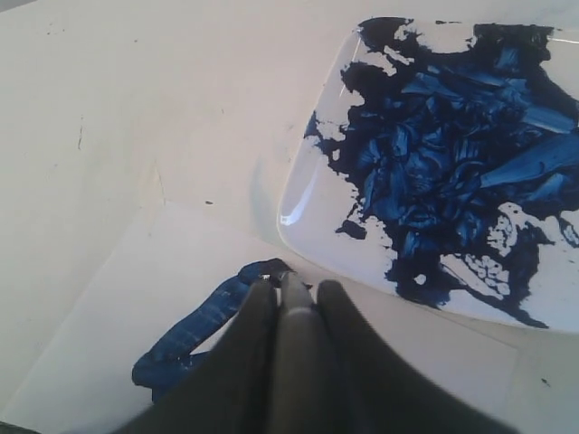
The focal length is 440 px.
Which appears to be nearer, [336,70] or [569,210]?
[569,210]

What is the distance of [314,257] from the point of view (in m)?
0.315

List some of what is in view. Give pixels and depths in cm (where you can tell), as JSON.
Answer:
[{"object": "dish", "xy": [308, 212], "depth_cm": 33.5}, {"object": "brush", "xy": [295, 317]}, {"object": "paper", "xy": [118, 317], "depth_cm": 35.0}]

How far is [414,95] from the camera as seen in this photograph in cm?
37.1

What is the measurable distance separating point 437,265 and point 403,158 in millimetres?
89

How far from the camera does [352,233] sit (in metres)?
0.327

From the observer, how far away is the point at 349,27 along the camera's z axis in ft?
1.434

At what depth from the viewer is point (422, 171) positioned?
0.338 m

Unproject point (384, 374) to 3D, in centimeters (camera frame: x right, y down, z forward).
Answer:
(1.6, 2.9, 7.3)

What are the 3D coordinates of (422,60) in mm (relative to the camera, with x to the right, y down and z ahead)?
(114, -118, 384)

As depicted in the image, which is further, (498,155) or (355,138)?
(355,138)

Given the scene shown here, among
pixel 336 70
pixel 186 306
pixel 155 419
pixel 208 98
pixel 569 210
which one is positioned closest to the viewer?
pixel 155 419

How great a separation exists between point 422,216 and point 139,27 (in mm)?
396

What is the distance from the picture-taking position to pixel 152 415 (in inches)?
2.58

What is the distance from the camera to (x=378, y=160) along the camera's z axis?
0.352m

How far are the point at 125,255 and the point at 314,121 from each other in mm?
195

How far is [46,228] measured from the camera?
1.350 ft

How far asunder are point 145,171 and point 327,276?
0.204 m
